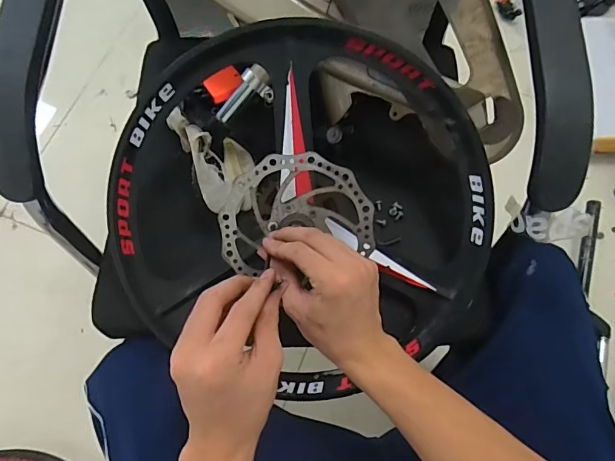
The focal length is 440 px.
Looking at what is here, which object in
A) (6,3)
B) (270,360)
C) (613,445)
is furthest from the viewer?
(613,445)

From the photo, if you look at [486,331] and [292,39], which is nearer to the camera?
[292,39]

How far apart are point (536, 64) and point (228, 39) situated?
0.963 feet

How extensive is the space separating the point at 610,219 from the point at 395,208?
2.530 feet

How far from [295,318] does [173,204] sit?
0.252 m

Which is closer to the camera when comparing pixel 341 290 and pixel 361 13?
pixel 341 290

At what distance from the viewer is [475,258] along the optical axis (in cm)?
48.5

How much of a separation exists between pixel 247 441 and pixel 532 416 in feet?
1.138

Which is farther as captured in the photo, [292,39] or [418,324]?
[418,324]

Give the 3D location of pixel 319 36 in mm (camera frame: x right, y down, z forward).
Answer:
(12, -196, 444)

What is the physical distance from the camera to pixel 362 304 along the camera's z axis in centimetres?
35.4

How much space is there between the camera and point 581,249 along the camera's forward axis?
956mm

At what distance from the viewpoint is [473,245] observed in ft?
1.586

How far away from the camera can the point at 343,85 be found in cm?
51.1

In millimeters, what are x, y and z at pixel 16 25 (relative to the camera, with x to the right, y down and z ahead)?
(-263, -186, 396)

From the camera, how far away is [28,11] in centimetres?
40.3

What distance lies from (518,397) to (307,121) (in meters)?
0.389

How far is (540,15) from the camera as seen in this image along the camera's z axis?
1.309 feet

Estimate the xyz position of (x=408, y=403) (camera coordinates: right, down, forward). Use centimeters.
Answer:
(8.0, 13.7, 34.6)

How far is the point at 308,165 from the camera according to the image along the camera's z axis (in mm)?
425

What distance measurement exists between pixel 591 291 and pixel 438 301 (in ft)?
2.128

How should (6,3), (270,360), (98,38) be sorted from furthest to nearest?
1. (98,38)
2. (6,3)
3. (270,360)

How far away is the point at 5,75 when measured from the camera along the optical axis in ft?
1.245
